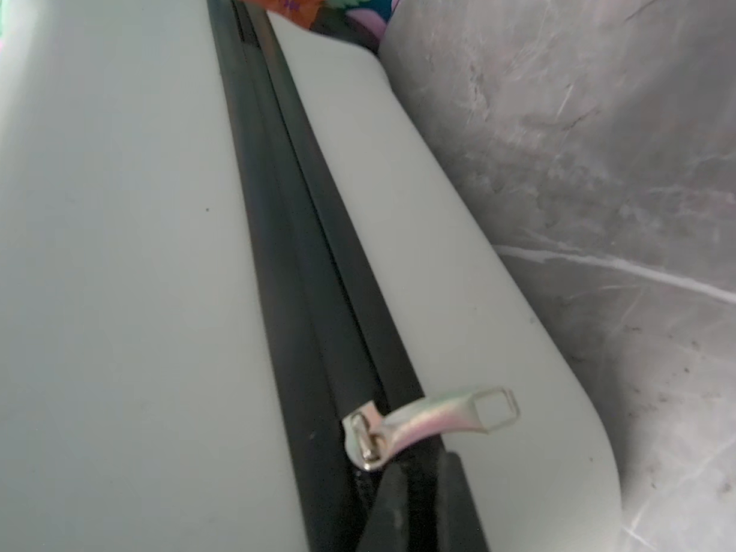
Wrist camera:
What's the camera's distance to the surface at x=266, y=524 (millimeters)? 82 millimeters
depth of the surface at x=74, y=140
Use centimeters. 12.6 centimeters
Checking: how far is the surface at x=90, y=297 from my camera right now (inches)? 3.9 inches
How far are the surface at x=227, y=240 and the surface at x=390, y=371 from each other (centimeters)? 5.7 centimeters
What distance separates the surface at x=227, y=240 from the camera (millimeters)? 118 millimeters
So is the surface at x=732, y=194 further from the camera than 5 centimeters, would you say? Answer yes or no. Yes
